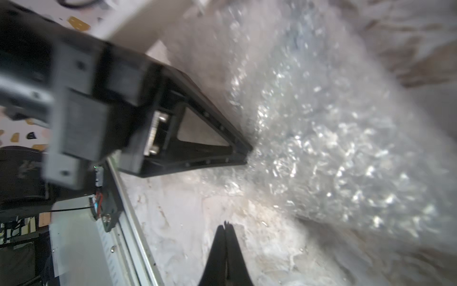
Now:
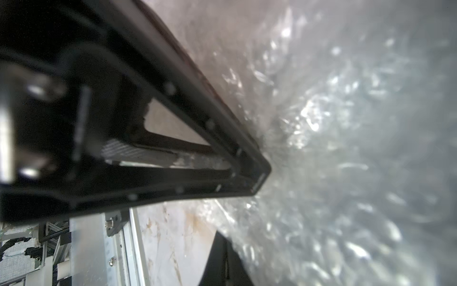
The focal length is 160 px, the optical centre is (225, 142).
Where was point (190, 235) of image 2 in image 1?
[165, 183]
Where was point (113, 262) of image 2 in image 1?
[114, 249]
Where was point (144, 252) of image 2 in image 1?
[138, 221]
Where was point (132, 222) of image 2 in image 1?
[126, 207]
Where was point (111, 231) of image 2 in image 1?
[109, 226]
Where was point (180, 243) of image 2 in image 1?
[161, 193]
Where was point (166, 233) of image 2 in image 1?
[151, 195]
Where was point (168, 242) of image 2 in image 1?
[154, 199]
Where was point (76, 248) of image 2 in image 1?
[67, 285]
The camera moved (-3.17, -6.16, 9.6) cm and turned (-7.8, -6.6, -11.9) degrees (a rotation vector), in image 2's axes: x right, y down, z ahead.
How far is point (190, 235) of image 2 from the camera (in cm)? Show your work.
In image 1: (165, 183)
Lens distortion: small, but non-square pixels can throw off triangulation
Depth by eye ≈ 12.6 cm
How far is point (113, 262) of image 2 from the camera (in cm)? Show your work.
In image 1: (114, 249)
Lens distortion: small, but non-square pixels can throw off triangulation
Depth by eye ≈ 22.3 cm
